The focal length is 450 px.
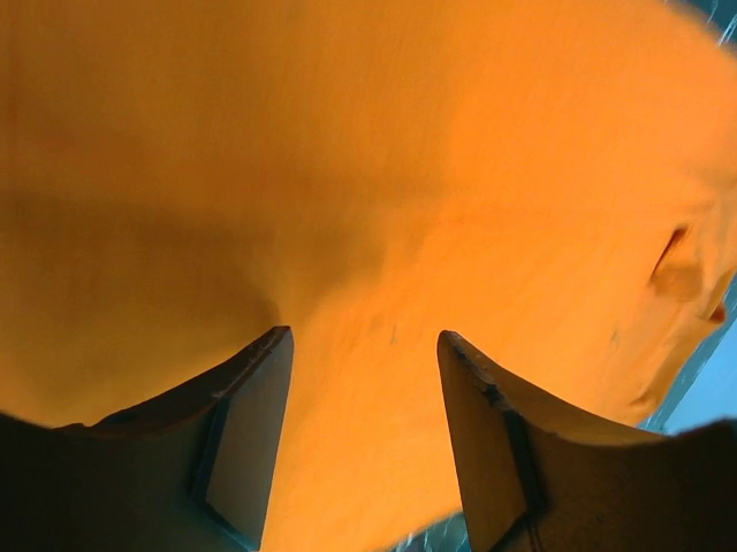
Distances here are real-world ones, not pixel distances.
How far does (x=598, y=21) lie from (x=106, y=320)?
0.201 m

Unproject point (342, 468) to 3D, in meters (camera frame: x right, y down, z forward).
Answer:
(-0.013, 0.089, 0.212)

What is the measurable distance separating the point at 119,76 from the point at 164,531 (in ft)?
0.298

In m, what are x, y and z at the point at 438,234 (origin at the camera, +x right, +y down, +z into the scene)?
(0.027, -0.018, 0.179)

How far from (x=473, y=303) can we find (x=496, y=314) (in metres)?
0.022

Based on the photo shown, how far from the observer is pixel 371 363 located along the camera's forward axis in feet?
0.619

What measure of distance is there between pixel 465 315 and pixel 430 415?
5.9 centimetres

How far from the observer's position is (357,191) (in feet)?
0.487

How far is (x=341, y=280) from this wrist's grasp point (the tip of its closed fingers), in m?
0.023

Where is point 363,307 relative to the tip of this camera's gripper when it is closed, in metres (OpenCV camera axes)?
(-0.001, -0.009, 0.021)

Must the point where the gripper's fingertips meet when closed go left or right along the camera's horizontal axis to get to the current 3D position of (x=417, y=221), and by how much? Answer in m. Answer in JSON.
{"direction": "right", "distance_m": 0.020}

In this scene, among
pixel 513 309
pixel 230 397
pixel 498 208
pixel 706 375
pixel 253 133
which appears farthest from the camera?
pixel 706 375

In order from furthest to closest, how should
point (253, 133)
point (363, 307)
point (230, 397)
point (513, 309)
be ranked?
1. point (513, 309)
2. point (363, 307)
3. point (253, 133)
4. point (230, 397)

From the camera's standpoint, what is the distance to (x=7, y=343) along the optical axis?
107 mm

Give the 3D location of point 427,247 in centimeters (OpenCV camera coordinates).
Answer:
(2.3, -1.3, 17.8)

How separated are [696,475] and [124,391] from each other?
13.7cm

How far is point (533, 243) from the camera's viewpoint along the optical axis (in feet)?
0.730

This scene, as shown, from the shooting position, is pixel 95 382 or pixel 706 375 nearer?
pixel 95 382

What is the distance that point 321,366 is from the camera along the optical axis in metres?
0.174

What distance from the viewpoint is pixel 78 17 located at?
0.087 meters

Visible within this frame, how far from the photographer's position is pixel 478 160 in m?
0.176

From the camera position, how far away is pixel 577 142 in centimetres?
20.7

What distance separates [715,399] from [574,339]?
22.56 inches

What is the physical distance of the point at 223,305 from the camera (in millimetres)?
137

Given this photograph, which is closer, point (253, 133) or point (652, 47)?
point (253, 133)

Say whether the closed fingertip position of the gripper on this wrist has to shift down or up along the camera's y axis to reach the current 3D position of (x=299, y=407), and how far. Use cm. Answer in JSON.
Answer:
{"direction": "down", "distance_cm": 3.1}
